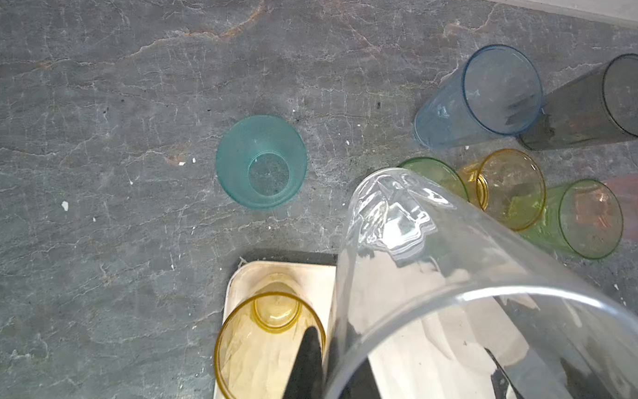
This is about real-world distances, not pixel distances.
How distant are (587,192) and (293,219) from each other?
34.7cm

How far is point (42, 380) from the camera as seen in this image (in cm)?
35.9

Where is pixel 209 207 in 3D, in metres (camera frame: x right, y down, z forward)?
(-0.130, 0.007, 0.381)

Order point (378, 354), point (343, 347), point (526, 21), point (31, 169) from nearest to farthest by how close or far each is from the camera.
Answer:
point (343, 347), point (378, 354), point (31, 169), point (526, 21)

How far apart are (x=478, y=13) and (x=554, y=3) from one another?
132mm

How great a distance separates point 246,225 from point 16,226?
0.244 metres

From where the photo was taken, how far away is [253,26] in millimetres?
391

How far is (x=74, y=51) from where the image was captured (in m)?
0.369

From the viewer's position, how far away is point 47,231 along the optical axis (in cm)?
36.3

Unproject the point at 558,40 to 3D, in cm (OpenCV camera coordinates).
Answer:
(36.6, -22.7, 44.3)

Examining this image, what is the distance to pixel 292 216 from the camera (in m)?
0.391

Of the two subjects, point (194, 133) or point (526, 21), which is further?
point (526, 21)

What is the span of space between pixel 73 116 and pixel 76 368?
0.260m

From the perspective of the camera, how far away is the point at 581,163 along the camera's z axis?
0.439 m

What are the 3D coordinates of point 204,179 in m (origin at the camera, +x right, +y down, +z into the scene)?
(-0.138, -0.025, 0.381)

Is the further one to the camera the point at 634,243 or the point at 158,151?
the point at 634,243

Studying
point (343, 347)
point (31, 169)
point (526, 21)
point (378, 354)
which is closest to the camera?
point (343, 347)

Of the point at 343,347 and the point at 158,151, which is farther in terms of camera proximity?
the point at 158,151

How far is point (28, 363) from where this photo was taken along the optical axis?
14.11 inches

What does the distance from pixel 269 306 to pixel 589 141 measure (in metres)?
0.408

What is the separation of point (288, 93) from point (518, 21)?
14.27 inches

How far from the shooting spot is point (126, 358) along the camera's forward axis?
368mm

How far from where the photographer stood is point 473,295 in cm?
6.6
